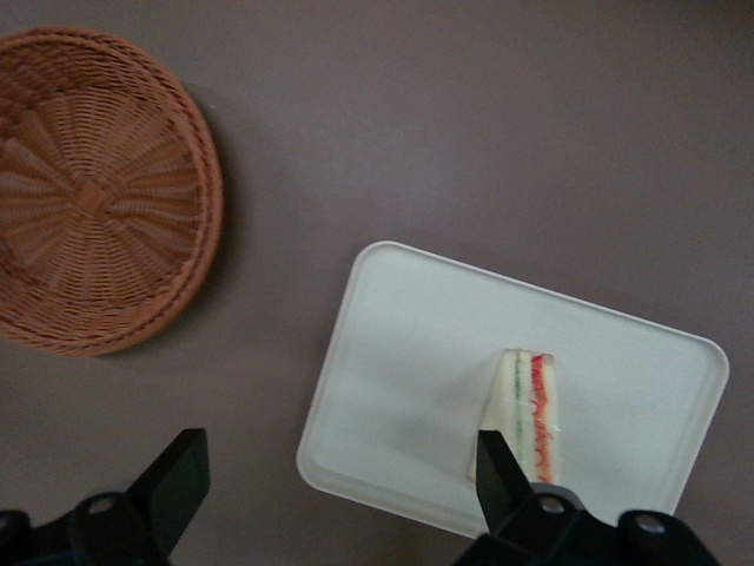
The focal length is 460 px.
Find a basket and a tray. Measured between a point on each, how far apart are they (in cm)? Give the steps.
Basket: pixel (101, 195), depth ≈ 44.7 cm
Tray: pixel (399, 366), depth ≈ 46.2 cm
Offset in the image plane ≈ 33.9 cm
Depth offset = 46.2 - 44.7 = 1.5 cm
Total distance = √(offset in the image plane² + depth offset²) = √(33.9² + 1.5²) = 33.9 cm
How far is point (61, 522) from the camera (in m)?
0.103
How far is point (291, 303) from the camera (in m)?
0.463
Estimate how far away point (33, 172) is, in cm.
45.3
